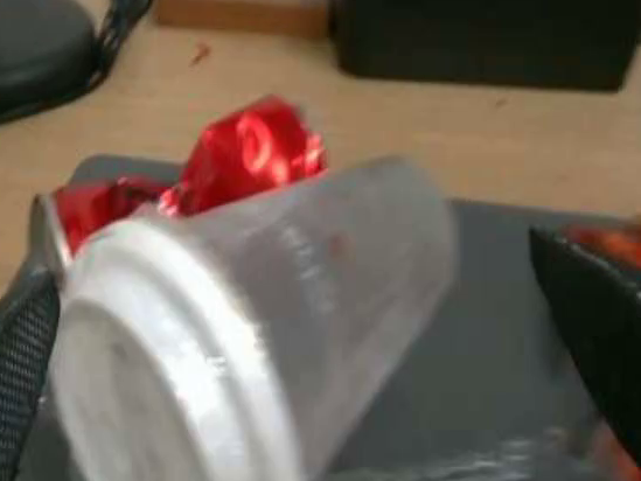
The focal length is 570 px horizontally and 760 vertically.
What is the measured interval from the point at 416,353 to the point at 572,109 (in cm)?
27.0

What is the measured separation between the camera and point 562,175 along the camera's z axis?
0.40 metres

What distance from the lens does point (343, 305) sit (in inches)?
7.04

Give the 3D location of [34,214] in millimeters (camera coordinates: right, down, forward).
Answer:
(-118, -8, 223)

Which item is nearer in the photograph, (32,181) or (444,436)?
(444,436)

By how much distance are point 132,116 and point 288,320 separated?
274 millimetres

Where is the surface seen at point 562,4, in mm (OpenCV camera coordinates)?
(176, -131, 446)

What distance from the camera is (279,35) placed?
50.5 cm

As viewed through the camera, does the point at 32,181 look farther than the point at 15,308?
Yes

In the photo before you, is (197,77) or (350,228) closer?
(350,228)

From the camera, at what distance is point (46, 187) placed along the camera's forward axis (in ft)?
1.05

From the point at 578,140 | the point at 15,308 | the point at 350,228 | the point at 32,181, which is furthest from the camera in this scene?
the point at 578,140

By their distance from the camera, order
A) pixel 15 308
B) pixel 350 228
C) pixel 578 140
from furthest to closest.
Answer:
1. pixel 578 140
2. pixel 350 228
3. pixel 15 308

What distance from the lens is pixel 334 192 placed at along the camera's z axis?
0.21 m

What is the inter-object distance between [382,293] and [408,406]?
0.05 meters

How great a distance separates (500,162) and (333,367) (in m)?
0.26

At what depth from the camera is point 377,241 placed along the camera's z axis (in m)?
0.21

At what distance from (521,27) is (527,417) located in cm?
28.1

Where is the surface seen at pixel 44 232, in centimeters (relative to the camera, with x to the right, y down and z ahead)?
(-10.9, -0.2, 21.4)

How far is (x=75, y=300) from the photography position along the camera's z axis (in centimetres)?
14.8

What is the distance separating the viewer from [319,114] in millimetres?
413

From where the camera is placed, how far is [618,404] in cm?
10.2

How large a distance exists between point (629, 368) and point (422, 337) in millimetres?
176
